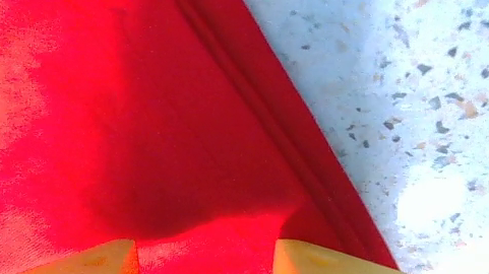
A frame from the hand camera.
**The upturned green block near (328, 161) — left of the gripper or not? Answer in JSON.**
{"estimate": null}

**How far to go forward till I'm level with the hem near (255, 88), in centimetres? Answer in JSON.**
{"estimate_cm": 1.3}

